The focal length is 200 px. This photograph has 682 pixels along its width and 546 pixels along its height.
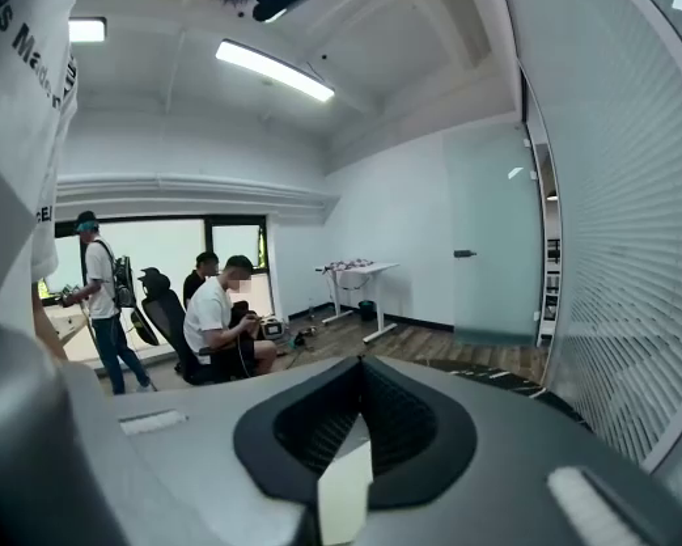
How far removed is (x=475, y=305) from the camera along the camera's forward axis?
5.892 ft

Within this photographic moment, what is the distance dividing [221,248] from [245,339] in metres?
1.950

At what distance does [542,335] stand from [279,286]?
3503mm

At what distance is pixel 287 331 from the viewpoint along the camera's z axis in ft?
9.136

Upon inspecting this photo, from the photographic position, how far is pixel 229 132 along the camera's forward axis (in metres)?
2.212

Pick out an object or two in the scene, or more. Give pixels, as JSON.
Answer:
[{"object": "folder", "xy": [342, 500]}]

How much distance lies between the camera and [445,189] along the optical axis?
6.303ft

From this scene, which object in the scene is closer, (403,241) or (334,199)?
(403,241)

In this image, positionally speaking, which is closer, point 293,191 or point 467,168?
point 467,168

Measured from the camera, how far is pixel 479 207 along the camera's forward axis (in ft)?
5.341

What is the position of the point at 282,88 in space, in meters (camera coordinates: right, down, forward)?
(-0.836, -2.362, 1.949)

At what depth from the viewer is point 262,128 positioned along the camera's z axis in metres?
2.499

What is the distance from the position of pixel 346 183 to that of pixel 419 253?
1702 mm

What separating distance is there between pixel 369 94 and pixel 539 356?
12.450 ft

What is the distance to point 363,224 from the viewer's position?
114.96 inches

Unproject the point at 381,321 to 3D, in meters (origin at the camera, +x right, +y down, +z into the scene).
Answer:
(0.485, 0.593, 2.343)

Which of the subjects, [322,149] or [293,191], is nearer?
[293,191]

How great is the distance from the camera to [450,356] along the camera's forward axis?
168.2 centimetres
